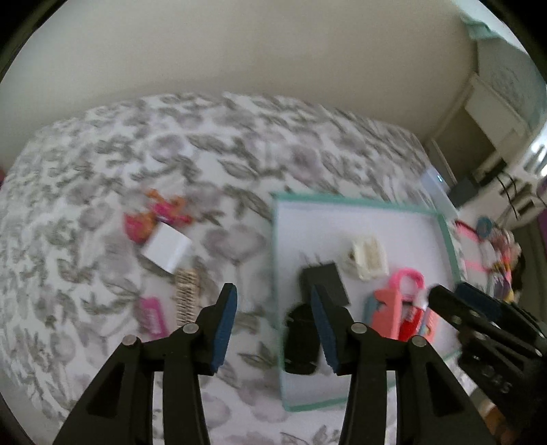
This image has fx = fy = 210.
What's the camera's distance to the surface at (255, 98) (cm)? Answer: Approximately 35.8 cm.
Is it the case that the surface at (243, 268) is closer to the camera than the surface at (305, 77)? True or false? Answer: true
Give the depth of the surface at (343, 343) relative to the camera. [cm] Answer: Roughly 7.2 cm from the viewpoint.
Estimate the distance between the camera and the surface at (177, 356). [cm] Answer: Its depth is about 6.1 cm.
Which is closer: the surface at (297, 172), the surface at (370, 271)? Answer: That's the surface at (370, 271).
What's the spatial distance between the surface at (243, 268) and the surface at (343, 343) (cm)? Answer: Close to 16.0 cm.
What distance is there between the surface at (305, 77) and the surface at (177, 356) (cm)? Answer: My estimate is 49.4 cm.
